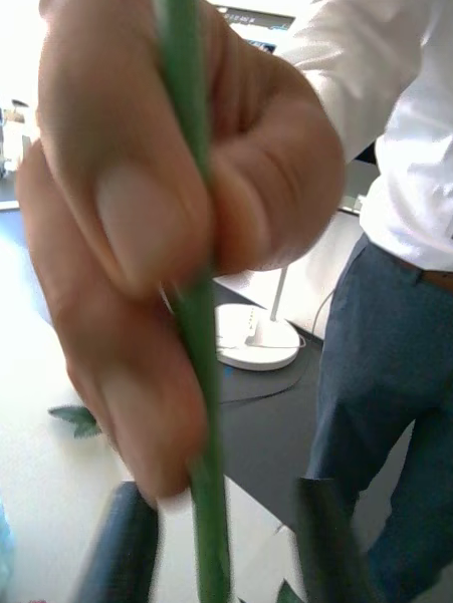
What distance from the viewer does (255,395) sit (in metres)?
1.717

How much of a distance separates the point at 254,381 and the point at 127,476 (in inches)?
54.67

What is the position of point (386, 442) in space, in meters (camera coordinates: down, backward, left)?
(0.244, -0.684, -0.274)

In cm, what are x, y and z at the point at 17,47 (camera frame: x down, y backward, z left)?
(-215.4, -323.9, 176.8)

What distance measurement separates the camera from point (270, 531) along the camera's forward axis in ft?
1.369

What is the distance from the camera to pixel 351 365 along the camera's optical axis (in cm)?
64.1

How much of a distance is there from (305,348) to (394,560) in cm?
139.0

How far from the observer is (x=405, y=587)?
757 mm

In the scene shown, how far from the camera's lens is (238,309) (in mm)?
2232

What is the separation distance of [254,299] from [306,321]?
35.4cm

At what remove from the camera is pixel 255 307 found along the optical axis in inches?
90.34

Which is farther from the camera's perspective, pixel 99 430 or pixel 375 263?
pixel 375 263

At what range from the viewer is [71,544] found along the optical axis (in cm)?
37.0

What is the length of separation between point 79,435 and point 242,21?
5.242 feet

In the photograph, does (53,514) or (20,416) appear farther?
(20,416)

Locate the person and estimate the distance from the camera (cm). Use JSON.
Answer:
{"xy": [405, 276], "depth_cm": 55.7}

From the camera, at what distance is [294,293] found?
219.8cm

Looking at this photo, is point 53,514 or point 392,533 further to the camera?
point 392,533

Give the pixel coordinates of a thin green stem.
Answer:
(210, 516)
